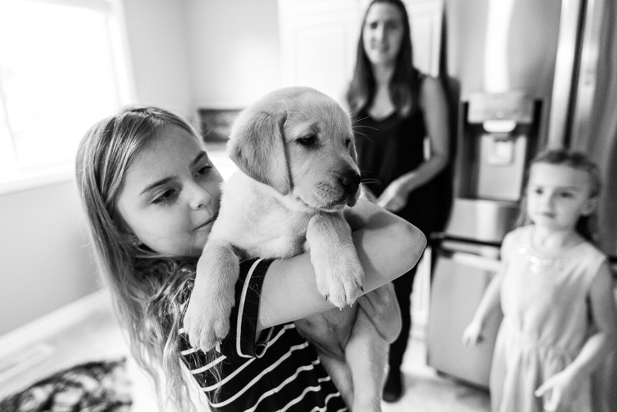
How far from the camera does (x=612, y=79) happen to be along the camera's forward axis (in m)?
1.44

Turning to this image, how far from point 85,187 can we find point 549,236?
1.59 m

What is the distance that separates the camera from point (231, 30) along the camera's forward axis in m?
3.82

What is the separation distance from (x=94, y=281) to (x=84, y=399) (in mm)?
1259

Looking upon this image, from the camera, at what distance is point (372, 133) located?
1.81m

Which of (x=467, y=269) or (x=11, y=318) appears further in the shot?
(x=11, y=318)

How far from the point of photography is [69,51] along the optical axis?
3.24 m

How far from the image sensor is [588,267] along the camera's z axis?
4.63 ft

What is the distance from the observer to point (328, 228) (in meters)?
0.79

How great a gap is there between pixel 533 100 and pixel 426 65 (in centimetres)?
52

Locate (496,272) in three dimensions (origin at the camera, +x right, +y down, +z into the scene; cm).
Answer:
(89, 31, 183)

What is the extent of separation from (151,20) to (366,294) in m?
3.76

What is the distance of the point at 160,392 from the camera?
1.06m

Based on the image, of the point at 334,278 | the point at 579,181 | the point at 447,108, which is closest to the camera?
the point at 334,278

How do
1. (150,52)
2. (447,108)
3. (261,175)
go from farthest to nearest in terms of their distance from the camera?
(150,52) > (447,108) > (261,175)

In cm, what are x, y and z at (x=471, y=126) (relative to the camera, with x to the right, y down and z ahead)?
(77, -37, 182)

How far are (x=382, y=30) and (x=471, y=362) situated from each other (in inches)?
66.5

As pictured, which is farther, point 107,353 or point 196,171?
point 107,353

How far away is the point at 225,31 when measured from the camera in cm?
386

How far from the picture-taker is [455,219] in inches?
76.1

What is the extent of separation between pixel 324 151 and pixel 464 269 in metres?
1.35

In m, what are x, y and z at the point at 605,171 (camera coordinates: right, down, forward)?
(1.17, -0.14, 1.53)

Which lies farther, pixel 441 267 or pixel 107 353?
pixel 107 353
